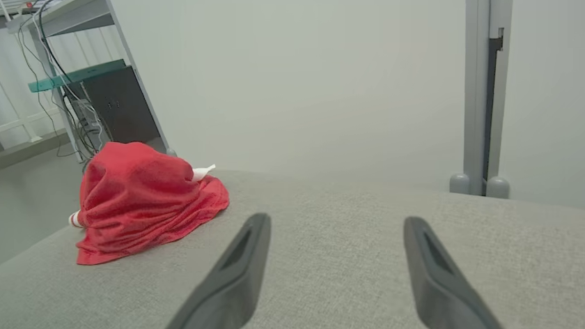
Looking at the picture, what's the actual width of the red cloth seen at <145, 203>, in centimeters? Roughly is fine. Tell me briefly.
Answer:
The estimated width of the red cloth seen at <145, 203> is 11 cm.
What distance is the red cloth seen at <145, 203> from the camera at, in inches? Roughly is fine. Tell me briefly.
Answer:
Measured from the camera, the red cloth seen at <145, 203> is 14 in away.
